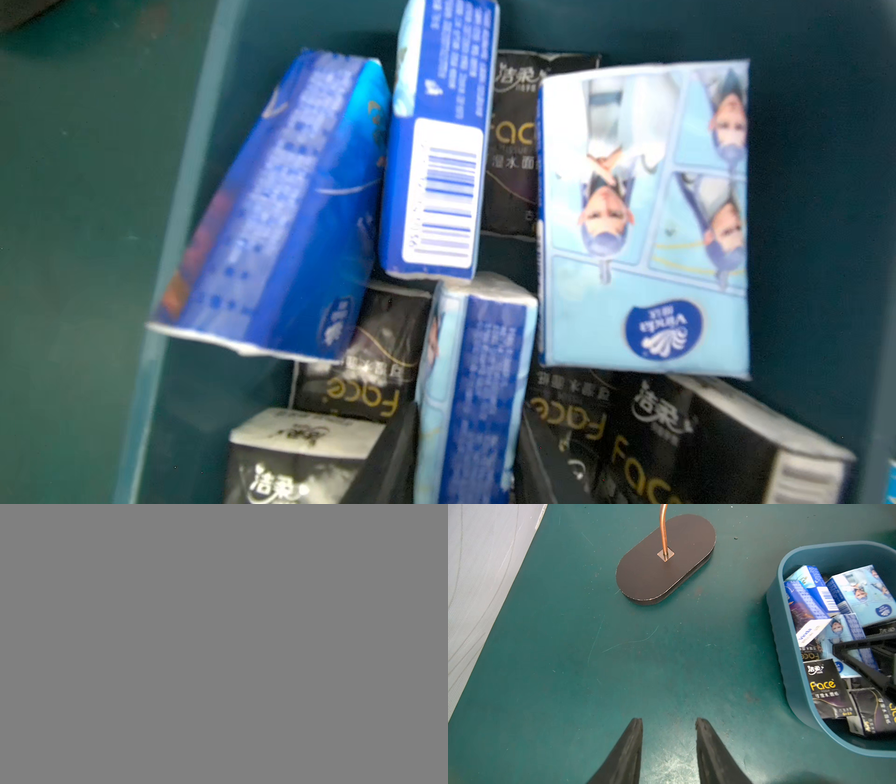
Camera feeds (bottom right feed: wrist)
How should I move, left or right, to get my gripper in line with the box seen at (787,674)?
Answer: For the box seen at (787,674), it's right.
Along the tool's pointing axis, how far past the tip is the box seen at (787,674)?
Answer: 4 inches in the pointing direction.
